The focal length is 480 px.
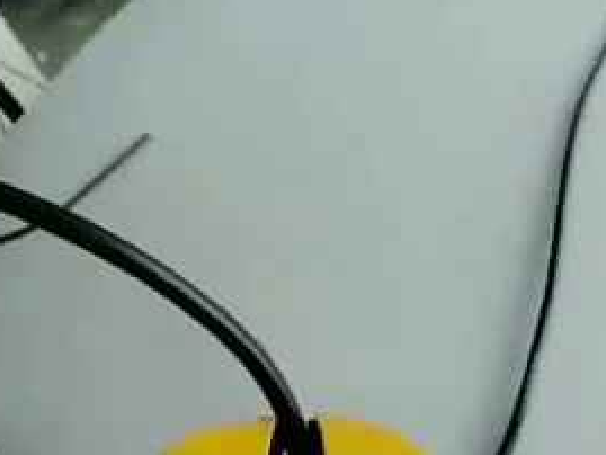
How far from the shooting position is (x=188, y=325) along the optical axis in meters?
0.285

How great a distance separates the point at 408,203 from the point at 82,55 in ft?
1.996

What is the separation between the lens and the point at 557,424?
183mm

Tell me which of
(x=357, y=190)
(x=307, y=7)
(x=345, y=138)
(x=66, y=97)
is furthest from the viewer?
(x=66, y=97)

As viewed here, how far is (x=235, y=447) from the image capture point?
0.294 ft

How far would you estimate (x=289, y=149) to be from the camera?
0.354 m

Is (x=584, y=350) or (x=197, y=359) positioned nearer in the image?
(x=584, y=350)

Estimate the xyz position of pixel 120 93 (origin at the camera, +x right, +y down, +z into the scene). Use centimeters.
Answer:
(-21.4, -15.5, 51.4)

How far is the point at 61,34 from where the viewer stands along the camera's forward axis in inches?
127.17

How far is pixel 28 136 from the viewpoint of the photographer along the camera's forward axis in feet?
1.790

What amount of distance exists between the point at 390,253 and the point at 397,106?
0.129 metres

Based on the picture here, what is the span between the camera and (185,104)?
0.445 meters

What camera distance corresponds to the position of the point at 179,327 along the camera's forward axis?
28.6 cm

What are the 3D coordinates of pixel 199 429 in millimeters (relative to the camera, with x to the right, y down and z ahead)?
(-55, 111, 240)

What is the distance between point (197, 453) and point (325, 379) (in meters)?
0.158

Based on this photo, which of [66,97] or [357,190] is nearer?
[357,190]

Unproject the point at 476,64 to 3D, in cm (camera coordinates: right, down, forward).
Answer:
(14.0, -12.7, 34.6)

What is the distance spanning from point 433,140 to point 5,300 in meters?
0.374

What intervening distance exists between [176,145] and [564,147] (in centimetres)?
31.3

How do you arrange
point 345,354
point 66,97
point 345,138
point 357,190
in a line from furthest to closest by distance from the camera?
1. point 66,97
2. point 345,138
3. point 357,190
4. point 345,354

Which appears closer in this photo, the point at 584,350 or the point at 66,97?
the point at 584,350

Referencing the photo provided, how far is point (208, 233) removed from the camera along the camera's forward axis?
0.329m

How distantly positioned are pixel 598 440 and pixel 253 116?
34.6cm
